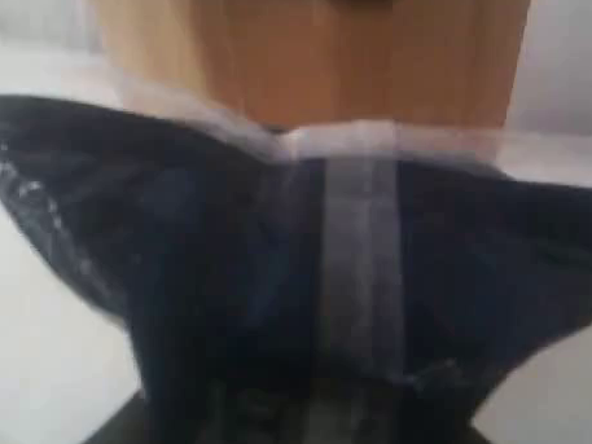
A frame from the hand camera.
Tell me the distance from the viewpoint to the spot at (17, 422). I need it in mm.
438
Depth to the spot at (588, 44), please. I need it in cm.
57.1
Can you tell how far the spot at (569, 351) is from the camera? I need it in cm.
44.3
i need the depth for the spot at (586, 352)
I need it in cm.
44.1
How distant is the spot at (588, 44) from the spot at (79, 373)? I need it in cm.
50.3
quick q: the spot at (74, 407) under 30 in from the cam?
yes
